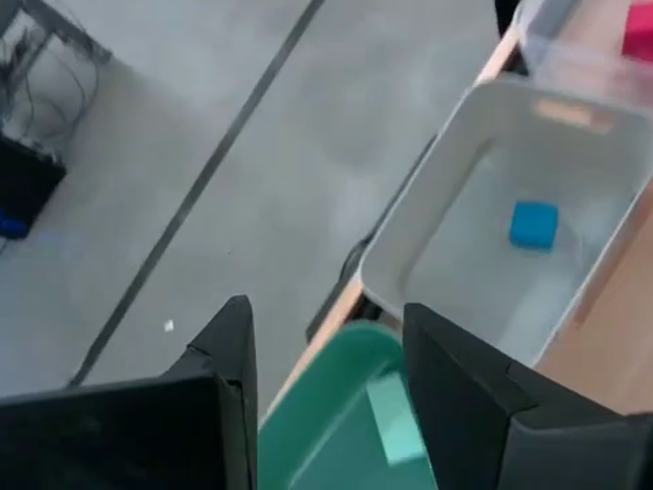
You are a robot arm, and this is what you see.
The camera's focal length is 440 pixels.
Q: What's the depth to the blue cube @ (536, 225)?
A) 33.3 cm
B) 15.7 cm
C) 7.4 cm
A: A
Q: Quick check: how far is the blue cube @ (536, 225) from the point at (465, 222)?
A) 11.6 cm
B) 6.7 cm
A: B
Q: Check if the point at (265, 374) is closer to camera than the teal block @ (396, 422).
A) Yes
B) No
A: B
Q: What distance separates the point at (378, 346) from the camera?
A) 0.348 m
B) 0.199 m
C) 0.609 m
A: A
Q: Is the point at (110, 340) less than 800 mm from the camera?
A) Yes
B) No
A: B
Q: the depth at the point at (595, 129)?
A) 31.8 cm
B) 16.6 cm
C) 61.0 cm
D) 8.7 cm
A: A
